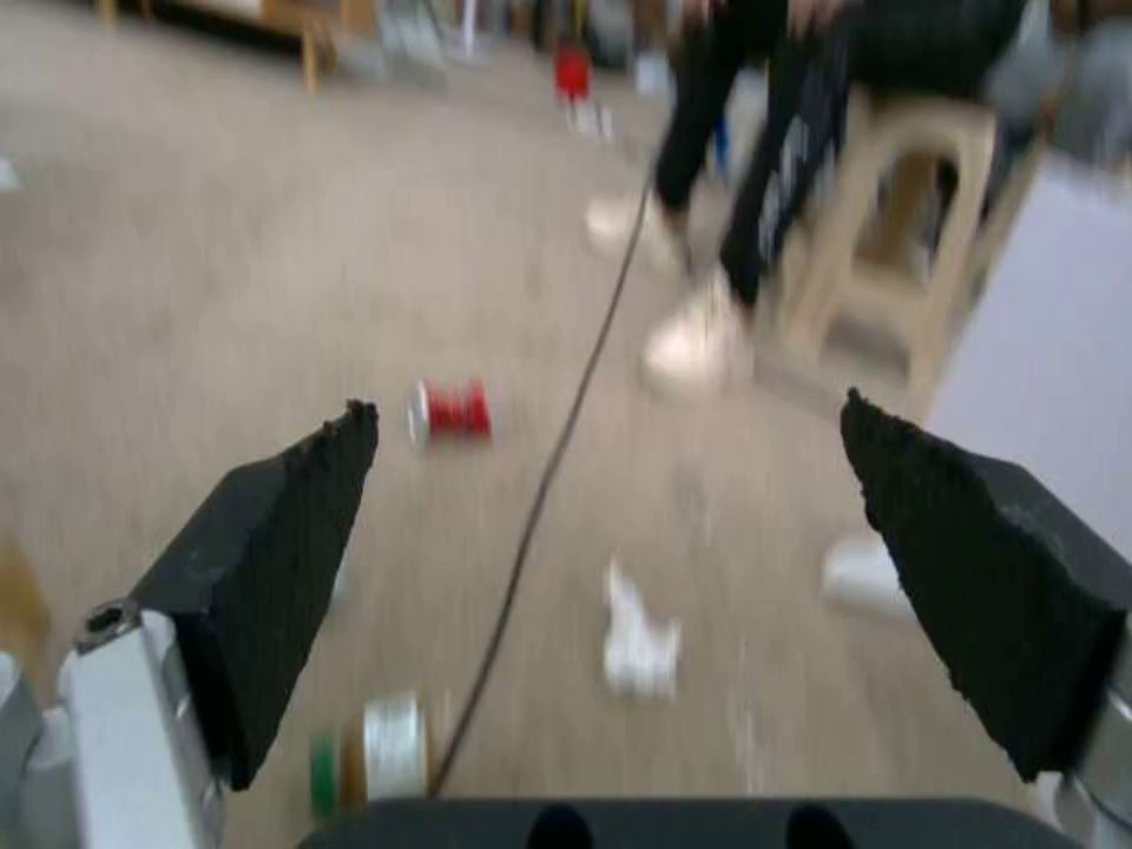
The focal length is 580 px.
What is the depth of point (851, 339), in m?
1.424
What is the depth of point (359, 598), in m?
0.584
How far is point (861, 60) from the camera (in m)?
1.017
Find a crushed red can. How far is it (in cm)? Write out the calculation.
Location: (458, 410)
Endpoints: (408, 415), (487, 405)
Apparent size = sqrt((487 - 408)^2 + (415 - 405)^2) = 80 px
Actual size: about 10.8 cm
Depth = focal length * actual size / apparent size = 580 * 10.8 / 80 = 78.3 cm
